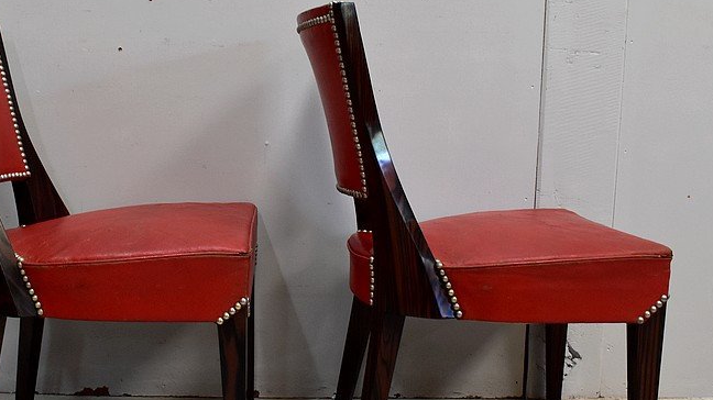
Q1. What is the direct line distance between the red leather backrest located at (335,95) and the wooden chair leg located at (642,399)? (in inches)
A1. 29.9 inches

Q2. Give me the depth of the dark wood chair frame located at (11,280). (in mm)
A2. 2039 millimeters

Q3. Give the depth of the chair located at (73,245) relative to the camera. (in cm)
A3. 205.1 centimeters

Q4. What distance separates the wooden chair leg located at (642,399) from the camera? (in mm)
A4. 2094 millimeters

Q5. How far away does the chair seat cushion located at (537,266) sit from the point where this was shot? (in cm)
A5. 199.6 centimeters

